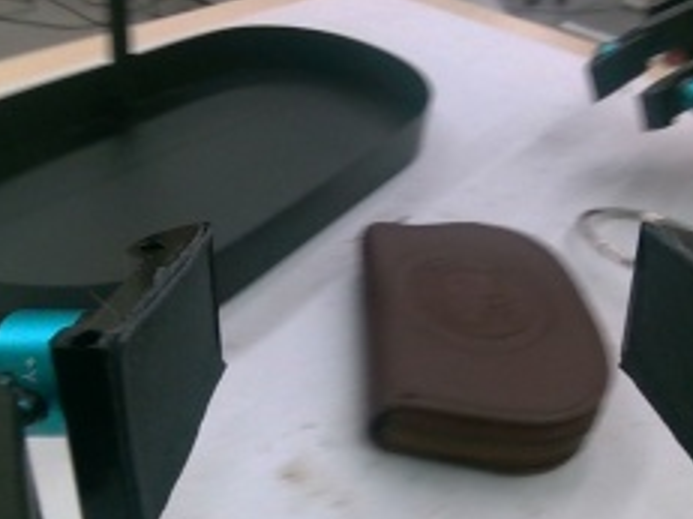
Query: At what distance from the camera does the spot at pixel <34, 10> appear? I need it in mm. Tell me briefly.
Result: The spot at pixel <34, 10> lies at roughly 2127 mm from the camera.
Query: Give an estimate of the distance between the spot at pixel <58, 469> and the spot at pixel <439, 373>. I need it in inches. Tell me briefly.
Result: The distance from the spot at pixel <58, 469> to the spot at pixel <439, 373> is 4.7 in.
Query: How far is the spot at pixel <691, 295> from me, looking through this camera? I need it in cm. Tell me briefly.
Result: Looking through the camera, the spot at pixel <691, 295> is about 9.0 cm away.
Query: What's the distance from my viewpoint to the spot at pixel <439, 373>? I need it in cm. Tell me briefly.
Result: The spot at pixel <439, 373> is at a depth of 21.0 cm.
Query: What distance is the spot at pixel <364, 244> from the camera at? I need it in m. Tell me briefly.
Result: The z-distance from the camera to the spot at pixel <364, 244> is 0.268 m.
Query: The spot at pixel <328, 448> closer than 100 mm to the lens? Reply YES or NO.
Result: NO
